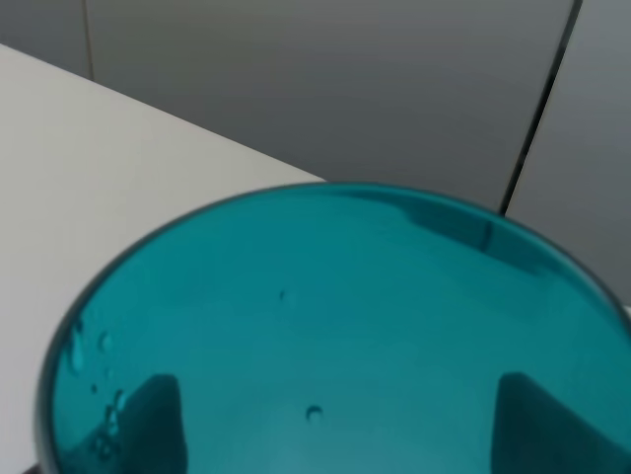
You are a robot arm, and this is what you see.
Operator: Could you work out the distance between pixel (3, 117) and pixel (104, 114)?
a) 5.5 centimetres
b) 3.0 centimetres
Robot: a
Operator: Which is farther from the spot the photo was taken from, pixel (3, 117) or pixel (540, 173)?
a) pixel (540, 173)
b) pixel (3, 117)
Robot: a
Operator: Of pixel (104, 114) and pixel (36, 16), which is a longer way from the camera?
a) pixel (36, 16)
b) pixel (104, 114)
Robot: a
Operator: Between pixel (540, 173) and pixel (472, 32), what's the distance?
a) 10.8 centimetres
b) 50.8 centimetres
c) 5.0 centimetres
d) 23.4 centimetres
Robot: a
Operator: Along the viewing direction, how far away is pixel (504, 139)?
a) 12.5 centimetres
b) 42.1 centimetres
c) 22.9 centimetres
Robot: b
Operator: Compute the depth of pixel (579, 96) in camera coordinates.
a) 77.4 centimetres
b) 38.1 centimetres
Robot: b
